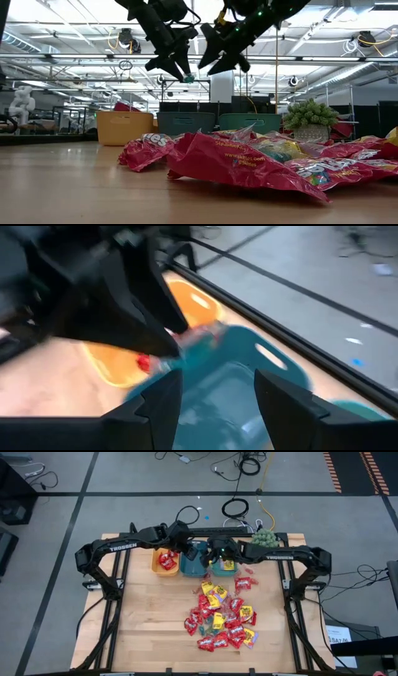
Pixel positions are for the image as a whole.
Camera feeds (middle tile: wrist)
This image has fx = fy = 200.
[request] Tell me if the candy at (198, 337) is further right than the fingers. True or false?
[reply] false
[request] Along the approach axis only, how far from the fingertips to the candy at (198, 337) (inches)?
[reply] 6.6
